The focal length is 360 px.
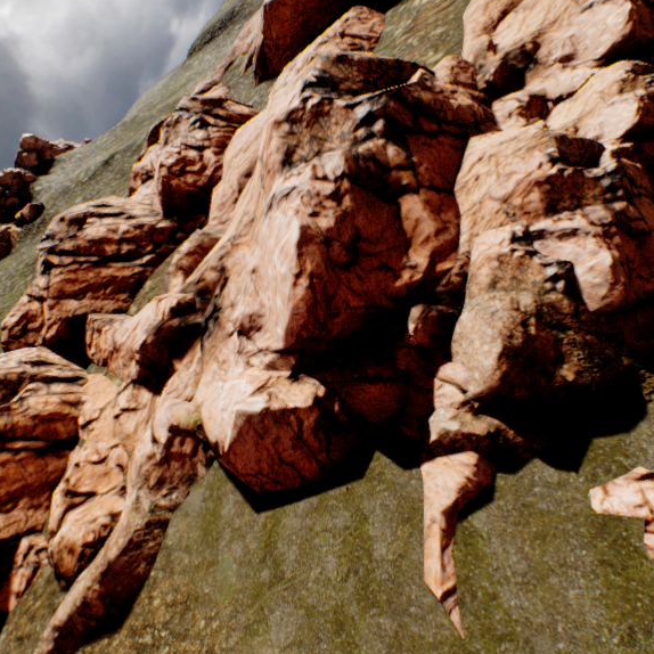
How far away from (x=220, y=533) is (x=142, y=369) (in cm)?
1070

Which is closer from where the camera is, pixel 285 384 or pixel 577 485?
pixel 577 485

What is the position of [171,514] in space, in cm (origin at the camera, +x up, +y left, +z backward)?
(-777, 647, -1484)

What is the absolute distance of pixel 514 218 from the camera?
11.2 meters

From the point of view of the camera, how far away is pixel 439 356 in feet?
38.9

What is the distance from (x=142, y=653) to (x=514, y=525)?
1304cm

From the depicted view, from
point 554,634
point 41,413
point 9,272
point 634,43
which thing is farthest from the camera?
point 9,272

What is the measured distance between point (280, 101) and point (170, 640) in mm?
22318

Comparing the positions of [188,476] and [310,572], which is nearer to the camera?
[310,572]

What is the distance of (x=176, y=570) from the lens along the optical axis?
1331 centimetres

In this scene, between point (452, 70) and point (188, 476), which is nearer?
point (188, 476)

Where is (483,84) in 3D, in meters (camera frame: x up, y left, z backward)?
(10.97, -7.06, -16.88)

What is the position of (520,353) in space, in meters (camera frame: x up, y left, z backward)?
(-0.69, -4.93, -9.53)

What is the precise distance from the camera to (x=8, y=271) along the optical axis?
54.8m

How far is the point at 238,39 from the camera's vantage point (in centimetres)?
5764

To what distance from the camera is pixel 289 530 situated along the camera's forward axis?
11849 millimetres

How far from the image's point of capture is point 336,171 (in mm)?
13377

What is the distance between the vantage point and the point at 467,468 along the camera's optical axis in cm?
983

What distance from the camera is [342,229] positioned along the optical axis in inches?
485

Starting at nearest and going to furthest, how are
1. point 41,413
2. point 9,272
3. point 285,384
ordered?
1. point 285,384
2. point 41,413
3. point 9,272

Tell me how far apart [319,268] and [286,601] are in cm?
1009

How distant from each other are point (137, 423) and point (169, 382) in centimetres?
313

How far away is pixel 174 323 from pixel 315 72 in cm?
1367
